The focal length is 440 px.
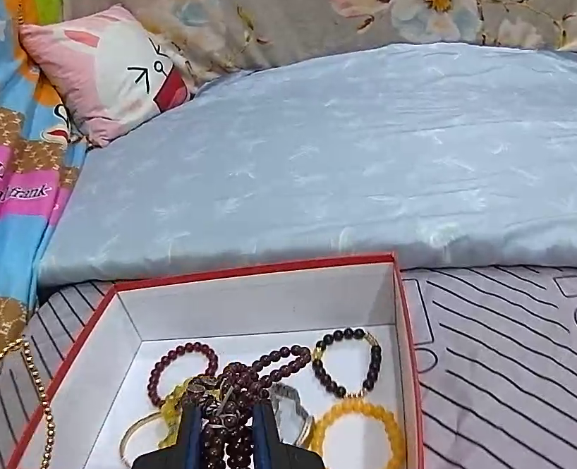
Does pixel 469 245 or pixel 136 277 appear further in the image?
pixel 136 277

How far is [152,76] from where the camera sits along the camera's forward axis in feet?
3.17

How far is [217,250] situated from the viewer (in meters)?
0.41

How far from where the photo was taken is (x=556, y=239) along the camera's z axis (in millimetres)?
337

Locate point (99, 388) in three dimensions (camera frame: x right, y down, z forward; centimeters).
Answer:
(-14.3, 11.5, 29.5)

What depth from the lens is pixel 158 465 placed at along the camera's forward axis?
7.9 centimetres

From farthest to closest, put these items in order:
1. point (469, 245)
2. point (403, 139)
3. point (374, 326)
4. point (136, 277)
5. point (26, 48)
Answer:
point (26, 48), point (403, 139), point (136, 277), point (469, 245), point (374, 326)

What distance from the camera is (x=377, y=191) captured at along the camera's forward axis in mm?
451

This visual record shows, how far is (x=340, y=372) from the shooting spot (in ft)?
0.97

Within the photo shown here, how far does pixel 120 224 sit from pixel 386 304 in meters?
0.34

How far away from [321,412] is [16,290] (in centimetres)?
39.2

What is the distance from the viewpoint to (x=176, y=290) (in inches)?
13.14

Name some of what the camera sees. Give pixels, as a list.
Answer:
- dark maroon bead strand (226, 443)

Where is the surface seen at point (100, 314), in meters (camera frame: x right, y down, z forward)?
(-0.147, 0.060, 0.316)

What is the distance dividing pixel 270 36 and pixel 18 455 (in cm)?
106.6

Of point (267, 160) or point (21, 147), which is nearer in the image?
point (267, 160)

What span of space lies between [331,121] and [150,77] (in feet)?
1.68

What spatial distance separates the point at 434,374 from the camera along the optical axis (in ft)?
0.91
